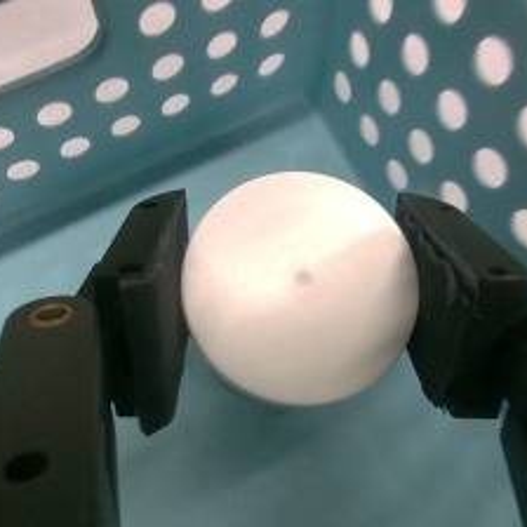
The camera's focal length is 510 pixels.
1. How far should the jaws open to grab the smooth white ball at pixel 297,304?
4.2 cm
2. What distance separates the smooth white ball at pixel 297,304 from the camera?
8.3 cm
